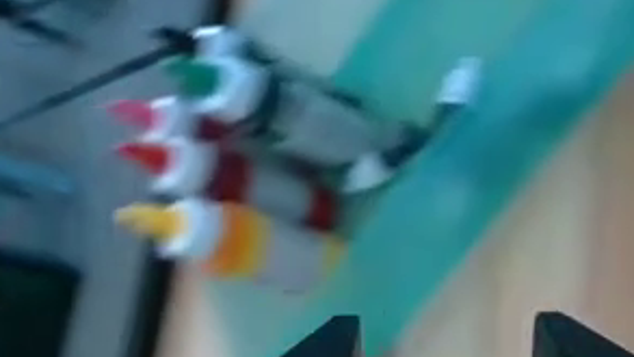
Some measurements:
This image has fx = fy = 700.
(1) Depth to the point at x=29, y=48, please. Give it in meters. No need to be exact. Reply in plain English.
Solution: Looking through the camera, the point at x=29, y=48 is about 3.87 meters away.
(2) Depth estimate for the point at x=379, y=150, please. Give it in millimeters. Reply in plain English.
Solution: The range from the camera to the point at x=379, y=150 is 372 millimeters.
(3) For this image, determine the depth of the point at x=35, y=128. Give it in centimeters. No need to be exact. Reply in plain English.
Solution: The estimated depth of the point at x=35, y=128 from the camera is 373 centimeters.
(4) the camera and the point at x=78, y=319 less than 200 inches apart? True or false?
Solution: True.
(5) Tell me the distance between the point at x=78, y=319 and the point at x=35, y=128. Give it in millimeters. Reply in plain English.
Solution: The distance from the point at x=78, y=319 to the point at x=35, y=128 is 1349 millimeters.
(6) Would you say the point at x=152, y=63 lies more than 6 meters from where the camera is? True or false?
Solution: False.
